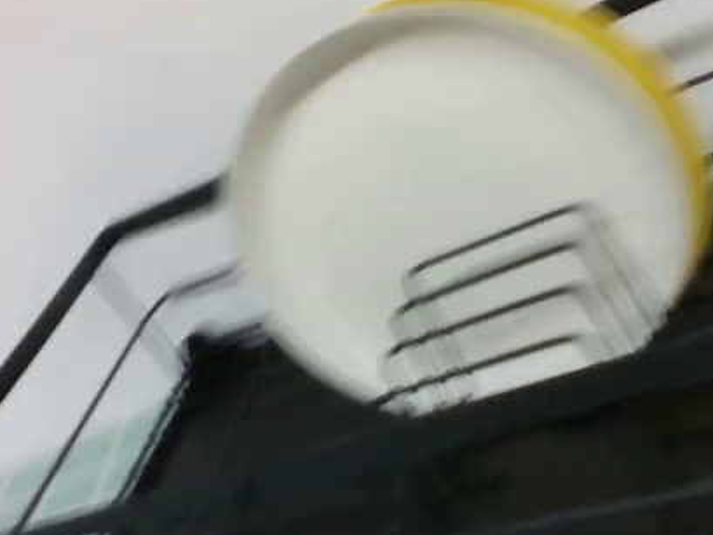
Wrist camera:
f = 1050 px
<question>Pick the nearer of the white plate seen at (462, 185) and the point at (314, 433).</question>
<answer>the white plate seen at (462, 185)</answer>
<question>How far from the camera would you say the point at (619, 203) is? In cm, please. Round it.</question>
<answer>44 cm</answer>
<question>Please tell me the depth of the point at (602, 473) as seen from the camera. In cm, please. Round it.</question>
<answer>42 cm</answer>
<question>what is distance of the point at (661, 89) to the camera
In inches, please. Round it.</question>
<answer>16 in</answer>
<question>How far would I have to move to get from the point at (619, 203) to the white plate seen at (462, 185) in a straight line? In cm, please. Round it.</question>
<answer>7 cm</answer>
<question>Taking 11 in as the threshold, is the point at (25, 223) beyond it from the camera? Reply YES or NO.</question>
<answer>YES</answer>
